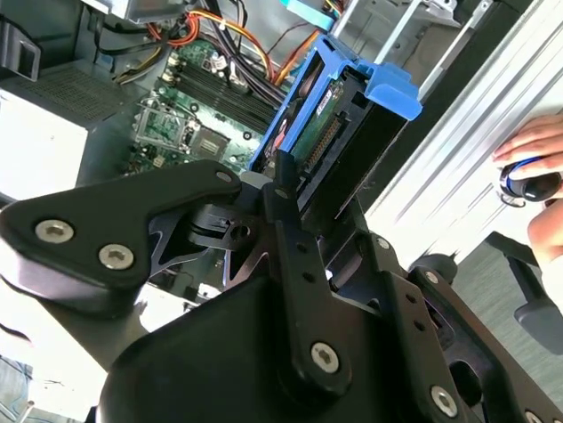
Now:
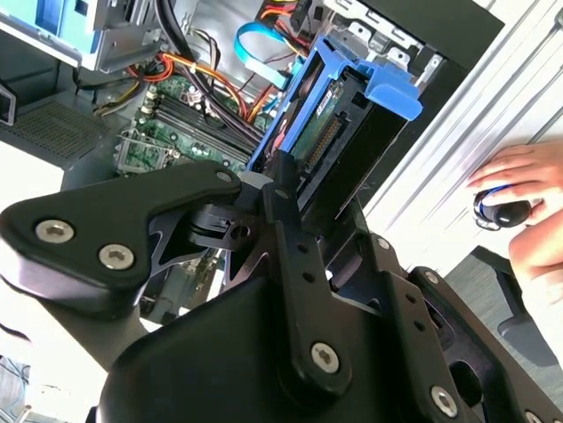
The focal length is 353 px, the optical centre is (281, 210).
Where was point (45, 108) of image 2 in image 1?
[65, 72]
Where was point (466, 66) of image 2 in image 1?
[519, 8]
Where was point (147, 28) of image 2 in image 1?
out of view
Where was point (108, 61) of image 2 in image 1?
[137, 12]
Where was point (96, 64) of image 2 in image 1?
[126, 13]
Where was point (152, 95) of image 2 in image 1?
[174, 61]
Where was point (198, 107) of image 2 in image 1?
[221, 74]
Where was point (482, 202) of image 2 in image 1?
[509, 176]
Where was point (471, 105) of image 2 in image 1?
[501, 74]
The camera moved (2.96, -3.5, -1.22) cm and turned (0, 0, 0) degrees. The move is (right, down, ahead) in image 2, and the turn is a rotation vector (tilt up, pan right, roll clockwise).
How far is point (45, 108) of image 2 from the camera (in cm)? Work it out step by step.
Same point in image 1: (65, 72)
Lens distortion: small
Without the rotation = (65, 72) rotated by (0, 0, 0) degrees = (65, 72)
Parallax in y = 72 - 108 = -36 px
Pixels from centre = 72 - 210 = -138 px
Depth = (focal length * move down - pixels from centre * move ahead) / parallax = (353 * (-3.5) - (-138) * (-1.22)) / (-36) = (-1235.5 - 168.36) / (-36) = -1403.86 / (-36) = 39.0 cm
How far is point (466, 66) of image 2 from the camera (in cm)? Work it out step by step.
Same point in image 1: (519, 8)
Lens distortion: small
Without the rotation = (519, 8) rotated by (0, 0, 0) degrees = (519, 8)
Parallax in y = 8 - 66 = -58 px
Pixels from centre = 8 - 210 = -202 px
Depth = (focal length * move down - pixels from centre * move ahead) / parallax = (353 * (-3.5) - (-202) * (-1.22)) / (-58) = (-1235.5 - 246.44) / (-58) = -1481.94 / (-58) = 25.6 cm
